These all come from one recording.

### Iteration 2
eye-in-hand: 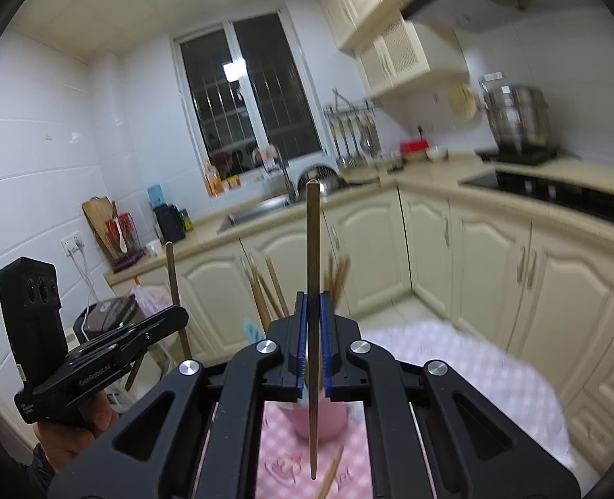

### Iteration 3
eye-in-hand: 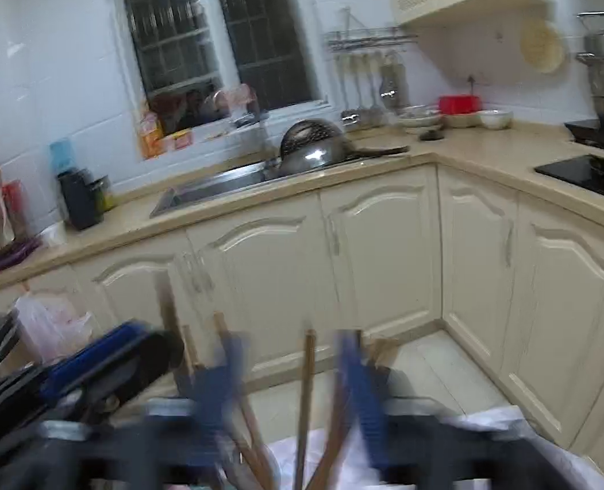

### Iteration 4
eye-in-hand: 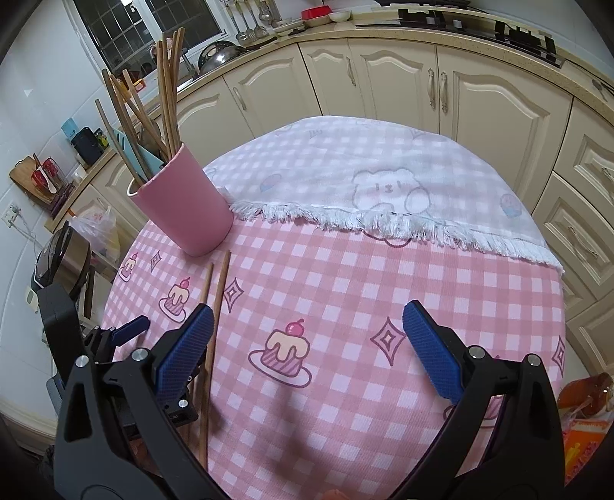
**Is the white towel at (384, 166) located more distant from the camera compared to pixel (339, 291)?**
yes

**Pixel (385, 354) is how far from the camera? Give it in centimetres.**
14.3

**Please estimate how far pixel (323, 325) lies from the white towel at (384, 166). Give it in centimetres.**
17.8

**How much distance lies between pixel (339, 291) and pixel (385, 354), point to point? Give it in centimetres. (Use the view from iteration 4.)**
6.2

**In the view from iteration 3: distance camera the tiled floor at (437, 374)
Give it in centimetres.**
123.7

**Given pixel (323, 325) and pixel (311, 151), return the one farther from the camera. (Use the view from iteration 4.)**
pixel (311, 151)

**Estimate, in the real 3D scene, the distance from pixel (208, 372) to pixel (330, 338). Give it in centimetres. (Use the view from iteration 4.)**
11.3

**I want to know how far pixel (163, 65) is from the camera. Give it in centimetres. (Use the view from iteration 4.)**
16.4

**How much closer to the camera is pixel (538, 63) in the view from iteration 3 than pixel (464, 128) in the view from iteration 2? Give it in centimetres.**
15.3

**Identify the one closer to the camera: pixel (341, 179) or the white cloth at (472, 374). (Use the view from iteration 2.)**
white cloth at (472, 374)

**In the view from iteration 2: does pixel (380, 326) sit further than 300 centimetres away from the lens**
no

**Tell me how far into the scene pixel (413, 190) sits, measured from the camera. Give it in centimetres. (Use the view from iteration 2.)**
110.3

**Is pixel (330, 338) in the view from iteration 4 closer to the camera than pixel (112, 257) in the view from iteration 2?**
yes

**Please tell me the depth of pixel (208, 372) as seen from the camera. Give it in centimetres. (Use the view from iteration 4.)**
16.9

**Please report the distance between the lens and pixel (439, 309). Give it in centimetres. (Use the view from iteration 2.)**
122.2

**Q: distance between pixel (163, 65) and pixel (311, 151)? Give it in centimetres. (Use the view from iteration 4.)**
21.8

